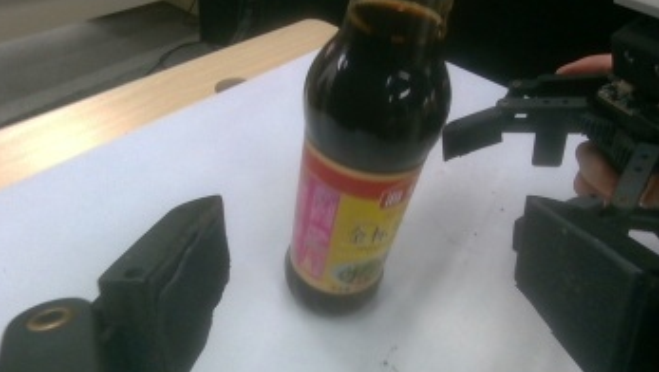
Q1. The spot at <200, 54> and the spot at <124, 103>: which is further from the camera?
A1. the spot at <200, 54>

Q2. Given the spot at <466, 112> and the spot at <105, 255>, return the one closer to the camera.
A2. the spot at <105, 255>

Q3. What's the depth to the spot at <570, 6>? Roughly is fine.
A3. roughly 76 cm

Q4. Need depth of the spot at <215, 361> from the camera. Roughly is fine.
A4. roughly 24 cm

Q5. Where along the depth axis is the spot at <71, 84>, counting from the camera? Roughly is fine.
A5. roughly 152 cm

